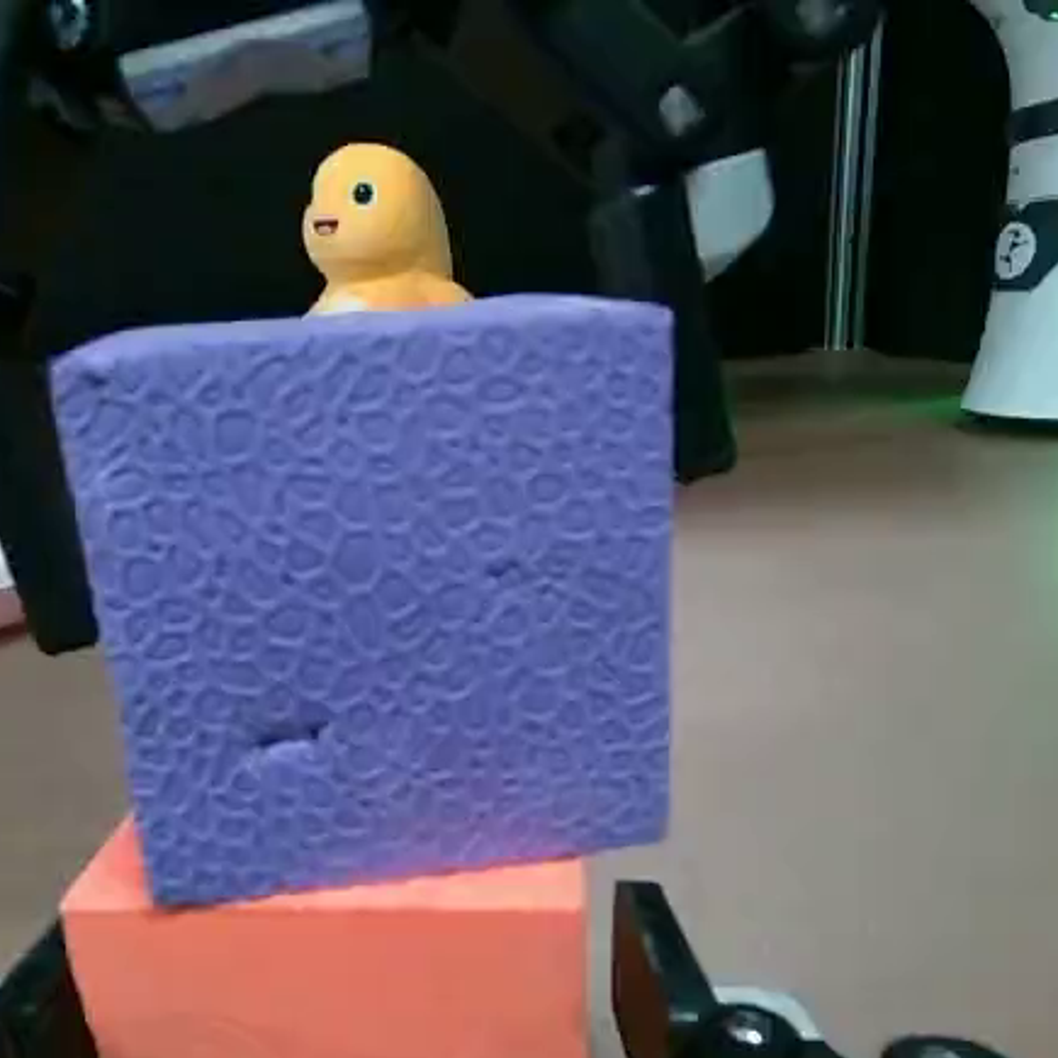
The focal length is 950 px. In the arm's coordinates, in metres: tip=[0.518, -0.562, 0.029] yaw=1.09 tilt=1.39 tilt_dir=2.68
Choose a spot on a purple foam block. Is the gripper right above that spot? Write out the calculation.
Purple foam block: pixel (375, 587)
Spot straight below the gripper: (398, 1050)
Error right in the image ≈ 0.010 m (as if seen from straight overhead; perspective puts the point's pixel left of the landing spot)
Error up in the image ≈ -0.045 m (as if seen from straight overhead; perspective puts the point's pixel above the landing spot)
Image right, in the arm's axes = (cos(yaw), sin(yaw)) = (cos(1.09), sin(1.09)) = (0.462, 0.887)
Image up, in the arm's axes = (-sin(yaw), cos(yaw)) = (-0.887, 0.462)
Move = error right * image right + error up * image up = 0.010 * (0.462, 0.887) + (-0.045) * (-0.887, 0.462) = (0.045, -0.012) m
New position = tip + move = (0.518, -0.562) + (0.045, -0.012) = (0.563, -0.574) m
Distance to move = sqrt(0.045^2 + (-0.012)^2) = 0.047 m
Lined up (within 0.02 m)? 0.047 >= 0.02, so no
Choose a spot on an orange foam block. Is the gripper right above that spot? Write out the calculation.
Orange foam block: pixel (341, 995)
Spot straight below the gripper: (398, 1050)
Error right in the image ≈ 0.001 m
Error up in the image ≈ -0.047 m (as if seen from straight overhead; perspective puts the point's pixel above the landing spot)
Image right, in the arm's axes = (cos(yaw), sin(yaw)) = (cos(1.09), sin(1.09)) = (0.462, 0.887)
Image up, in the arm's axes = (-sin(yaw), cos(yaw)) = (-0.887, 0.462)
Move = error right * image right + error up * image up = 0.001 * (0.462, 0.887) + (-0.047) * (-0.887, 0.462) = (0.042, -0.021) m
New position = tip + move = (0.518, -0.562) + (0.042, -0.021) = (0.560, -0.583) m
Distance to move = sqrt(0.042^2 + (-0.021)^2) = 0.047 m
Lined up (within 0.02 m)? 0.047 >= 0.02, so no
